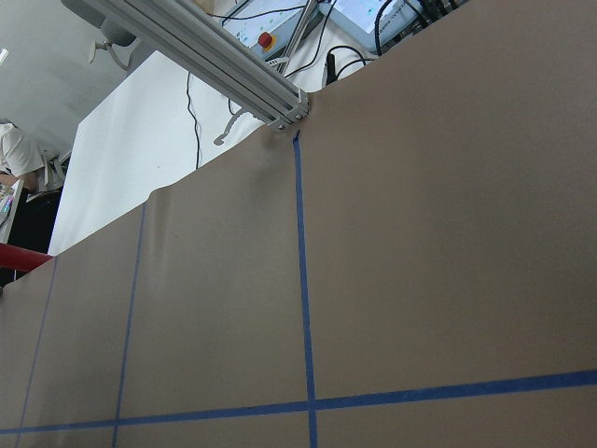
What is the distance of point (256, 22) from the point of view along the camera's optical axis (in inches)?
36.74

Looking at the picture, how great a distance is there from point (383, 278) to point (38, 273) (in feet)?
3.408

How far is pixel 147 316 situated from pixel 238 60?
1.457 feet

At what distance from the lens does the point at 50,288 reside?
104.6 centimetres

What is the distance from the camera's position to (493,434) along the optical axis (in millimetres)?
334

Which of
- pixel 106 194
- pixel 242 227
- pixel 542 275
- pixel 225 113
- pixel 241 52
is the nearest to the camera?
pixel 542 275

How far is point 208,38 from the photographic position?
0.481 m

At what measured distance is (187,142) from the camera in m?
1.039

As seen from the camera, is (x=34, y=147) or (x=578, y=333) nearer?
(x=578, y=333)

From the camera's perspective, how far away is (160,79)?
1.270 meters

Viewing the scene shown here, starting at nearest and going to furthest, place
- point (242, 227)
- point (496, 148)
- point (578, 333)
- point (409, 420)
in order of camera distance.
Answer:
point (578, 333), point (409, 420), point (496, 148), point (242, 227)

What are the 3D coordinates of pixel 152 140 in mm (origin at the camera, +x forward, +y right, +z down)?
(1176, -401, -224)

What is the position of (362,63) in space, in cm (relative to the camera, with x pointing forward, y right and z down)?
(70.9, 10.3, -26.1)

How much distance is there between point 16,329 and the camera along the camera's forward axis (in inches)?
43.97

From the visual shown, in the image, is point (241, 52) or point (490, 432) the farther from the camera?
point (241, 52)

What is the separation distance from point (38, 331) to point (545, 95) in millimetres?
1103

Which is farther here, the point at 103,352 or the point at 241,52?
the point at 103,352

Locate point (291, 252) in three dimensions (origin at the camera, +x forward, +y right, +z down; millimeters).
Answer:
(543, -10, 38)

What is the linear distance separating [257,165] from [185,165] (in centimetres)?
42.4

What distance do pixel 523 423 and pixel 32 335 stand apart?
108.4 cm

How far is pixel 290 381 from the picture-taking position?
1.578 ft

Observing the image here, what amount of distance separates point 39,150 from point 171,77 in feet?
5.036

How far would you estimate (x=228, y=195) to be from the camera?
67.2 cm
